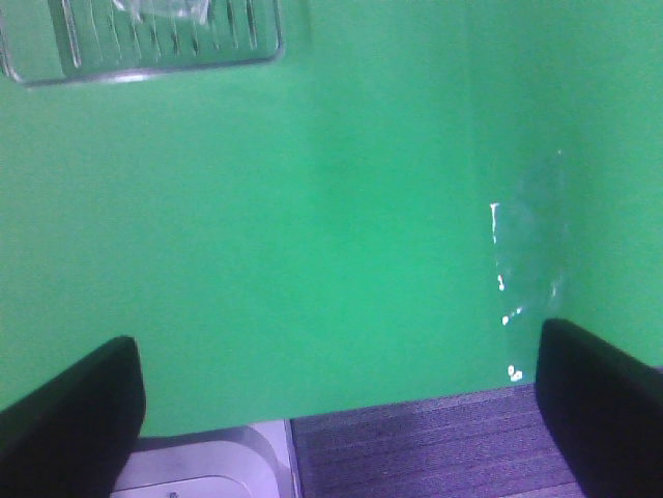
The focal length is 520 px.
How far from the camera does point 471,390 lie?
1.155 ft

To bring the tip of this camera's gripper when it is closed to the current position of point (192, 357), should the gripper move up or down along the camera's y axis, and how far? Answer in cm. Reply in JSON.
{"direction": "down", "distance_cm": 5.1}

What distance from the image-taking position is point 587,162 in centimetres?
32.7

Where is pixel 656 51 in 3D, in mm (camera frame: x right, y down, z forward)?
(197, -108, 317)

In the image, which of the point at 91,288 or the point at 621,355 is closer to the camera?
the point at 621,355

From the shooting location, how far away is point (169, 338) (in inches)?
12.98

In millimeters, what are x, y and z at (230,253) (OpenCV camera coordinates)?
(-63, 15, 322)

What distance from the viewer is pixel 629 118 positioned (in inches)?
12.75

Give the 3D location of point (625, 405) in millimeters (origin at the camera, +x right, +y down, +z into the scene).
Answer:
(50, 30, 89)

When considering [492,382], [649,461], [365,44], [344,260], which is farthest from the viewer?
[492,382]

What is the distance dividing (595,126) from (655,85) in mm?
43

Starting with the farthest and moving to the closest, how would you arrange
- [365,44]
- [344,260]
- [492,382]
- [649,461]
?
[492,382], [344,260], [365,44], [649,461]

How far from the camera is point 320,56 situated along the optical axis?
30.4cm

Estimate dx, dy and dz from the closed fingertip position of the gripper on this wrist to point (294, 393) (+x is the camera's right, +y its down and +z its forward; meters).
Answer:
(-0.024, 0.077, 0.222)

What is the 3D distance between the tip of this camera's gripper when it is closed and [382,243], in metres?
0.211

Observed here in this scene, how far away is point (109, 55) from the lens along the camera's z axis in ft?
0.964

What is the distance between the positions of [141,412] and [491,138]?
10.43 inches

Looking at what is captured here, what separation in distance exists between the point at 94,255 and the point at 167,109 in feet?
0.325

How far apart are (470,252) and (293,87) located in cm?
15.1

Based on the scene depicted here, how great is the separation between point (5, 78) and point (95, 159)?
0.064m

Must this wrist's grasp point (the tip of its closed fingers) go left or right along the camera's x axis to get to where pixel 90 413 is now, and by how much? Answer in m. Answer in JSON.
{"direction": "left", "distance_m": 0.044}

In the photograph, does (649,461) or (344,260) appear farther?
(344,260)

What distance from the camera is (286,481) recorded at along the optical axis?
0.354 metres

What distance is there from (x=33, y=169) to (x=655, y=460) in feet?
1.063

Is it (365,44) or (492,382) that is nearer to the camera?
(365,44)

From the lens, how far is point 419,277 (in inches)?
13.13

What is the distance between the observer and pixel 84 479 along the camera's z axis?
9.4cm
